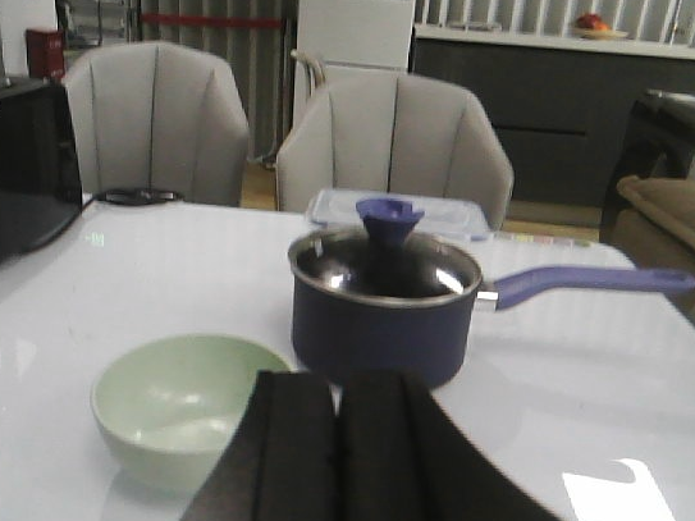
Operator: Point [370, 108] is it farther from camera than point [109, 392]?
[1] Yes [2] No
Robot: 1
Operator: How far does point [671, 470] lie from the point of view of this shot?
[1] 195.0 cm [2] 96.9 cm [3] 48.2 cm
Robot: 3
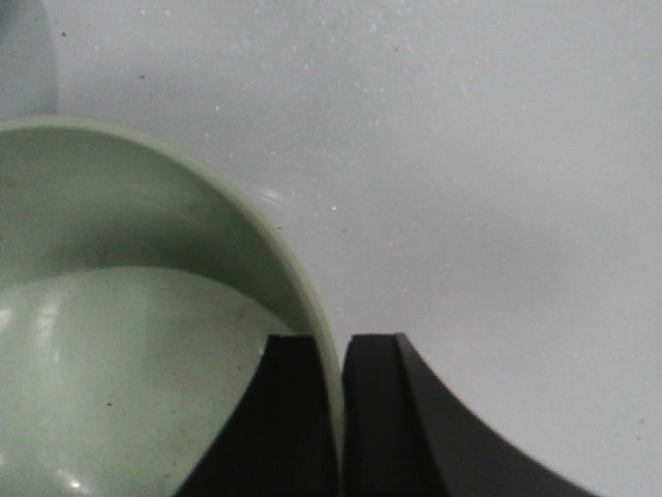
Operator: Point [388, 369] is it farther from camera than point [569, 252]?
[1] Yes [2] No
Robot: 2
Operator: How far does point [153, 66] lie from the point of view of this shot?
[1] 36.4 cm [2] 17.6 cm
Robot: 2
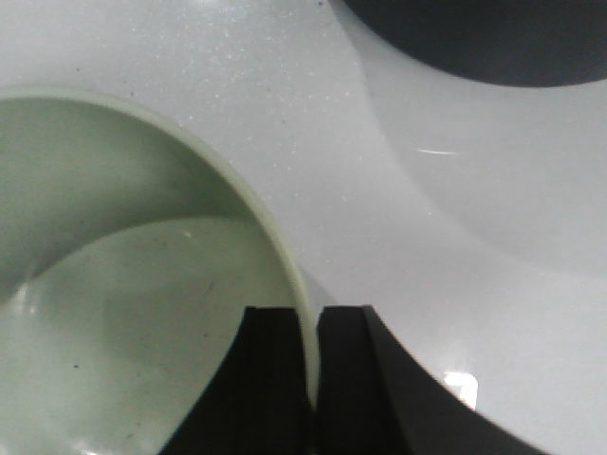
Operator: How far does point [67, 18] lie from the point of view of this shot?
[1] 133.3 cm [2] 17.3 cm [3] 67.6 cm [4] 34.2 cm
Robot: 2
